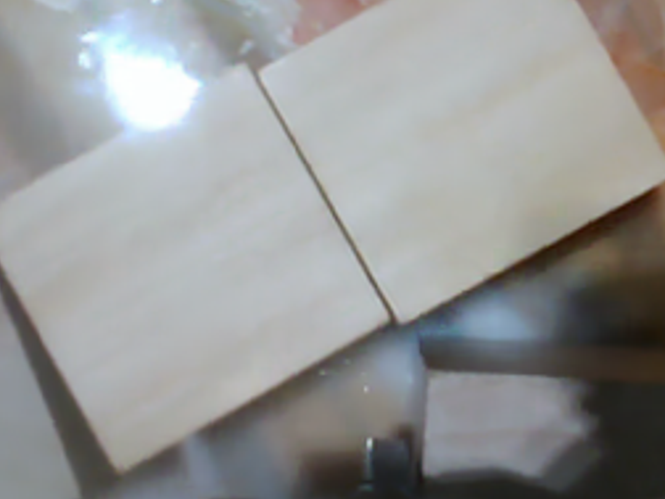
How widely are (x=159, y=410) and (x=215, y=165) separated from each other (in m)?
0.040

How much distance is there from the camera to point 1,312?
0.190m

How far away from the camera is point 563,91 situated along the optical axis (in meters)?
0.186

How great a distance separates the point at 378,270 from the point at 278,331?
19 mm

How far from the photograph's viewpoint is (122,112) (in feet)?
0.782

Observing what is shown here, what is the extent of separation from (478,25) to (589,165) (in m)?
0.028

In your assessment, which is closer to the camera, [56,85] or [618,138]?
[618,138]

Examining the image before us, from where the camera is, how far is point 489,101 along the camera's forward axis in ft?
0.613

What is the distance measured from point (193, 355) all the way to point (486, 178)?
0.178 feet

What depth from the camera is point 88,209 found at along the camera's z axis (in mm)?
190

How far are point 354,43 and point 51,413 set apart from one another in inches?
2.97

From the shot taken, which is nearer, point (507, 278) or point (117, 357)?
point (117, 357)

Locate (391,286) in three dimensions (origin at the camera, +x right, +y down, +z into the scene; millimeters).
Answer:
(9, 6, 189)

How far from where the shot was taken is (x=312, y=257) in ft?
0.620

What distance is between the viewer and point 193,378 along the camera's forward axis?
7.50 inches

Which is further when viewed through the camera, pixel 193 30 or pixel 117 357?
pixel 193 30

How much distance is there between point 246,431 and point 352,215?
0.229ft

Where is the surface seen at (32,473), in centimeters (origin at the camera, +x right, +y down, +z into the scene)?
(-4.7, 3.5, 19.1)

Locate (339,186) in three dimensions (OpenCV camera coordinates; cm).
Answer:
(0.1, -1.0, 18.9)

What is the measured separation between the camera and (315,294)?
189mm

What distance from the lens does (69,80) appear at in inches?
9.39
